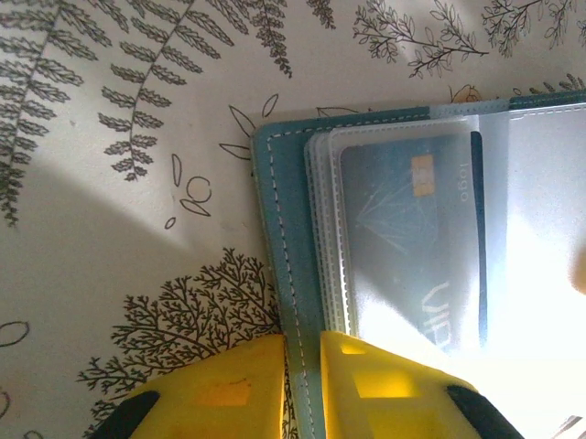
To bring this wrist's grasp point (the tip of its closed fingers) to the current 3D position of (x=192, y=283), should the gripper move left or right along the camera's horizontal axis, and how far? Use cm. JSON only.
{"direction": "left", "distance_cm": 2.6}

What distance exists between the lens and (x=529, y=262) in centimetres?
13.3

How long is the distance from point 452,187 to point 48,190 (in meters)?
0.099

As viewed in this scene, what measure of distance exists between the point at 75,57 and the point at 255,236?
53 mm

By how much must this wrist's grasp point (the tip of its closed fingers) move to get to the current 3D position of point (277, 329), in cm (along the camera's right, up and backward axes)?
(-0.7, 0.5, -0.1)

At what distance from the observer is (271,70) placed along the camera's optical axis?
3.44 inches

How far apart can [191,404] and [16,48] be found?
7.1 centimetres

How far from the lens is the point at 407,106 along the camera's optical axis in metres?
0.110

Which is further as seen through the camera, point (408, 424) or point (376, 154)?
point (376, 154)

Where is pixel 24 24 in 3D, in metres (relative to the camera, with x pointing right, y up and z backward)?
(-0.049, 0.036, -0.064)

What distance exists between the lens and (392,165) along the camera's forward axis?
0.301 ft

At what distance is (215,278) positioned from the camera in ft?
0.279

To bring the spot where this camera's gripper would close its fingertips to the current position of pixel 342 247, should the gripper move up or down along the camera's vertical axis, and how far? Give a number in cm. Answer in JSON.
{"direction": "up", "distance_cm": 2.8}

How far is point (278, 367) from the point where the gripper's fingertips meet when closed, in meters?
0.019

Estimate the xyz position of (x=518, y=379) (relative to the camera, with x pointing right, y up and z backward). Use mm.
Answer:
(90, -65, -143)

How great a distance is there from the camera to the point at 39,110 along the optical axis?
6.6cm

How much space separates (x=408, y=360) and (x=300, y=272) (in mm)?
32

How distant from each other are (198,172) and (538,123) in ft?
0.403

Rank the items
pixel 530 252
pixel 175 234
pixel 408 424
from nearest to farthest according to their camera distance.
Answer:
pixel 408 424
pixel 175 234
pixel 530 252

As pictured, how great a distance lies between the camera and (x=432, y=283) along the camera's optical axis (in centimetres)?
10.4

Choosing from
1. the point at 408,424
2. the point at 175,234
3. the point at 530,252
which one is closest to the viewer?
the point at 408,424

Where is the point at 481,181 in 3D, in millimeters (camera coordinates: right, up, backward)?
(58, 12, -111)

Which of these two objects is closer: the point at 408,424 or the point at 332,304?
the point at 408,424

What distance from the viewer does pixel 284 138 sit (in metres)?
0.084

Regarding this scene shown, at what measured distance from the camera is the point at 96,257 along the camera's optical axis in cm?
7.3

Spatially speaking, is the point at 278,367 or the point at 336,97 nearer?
the point at 278,367
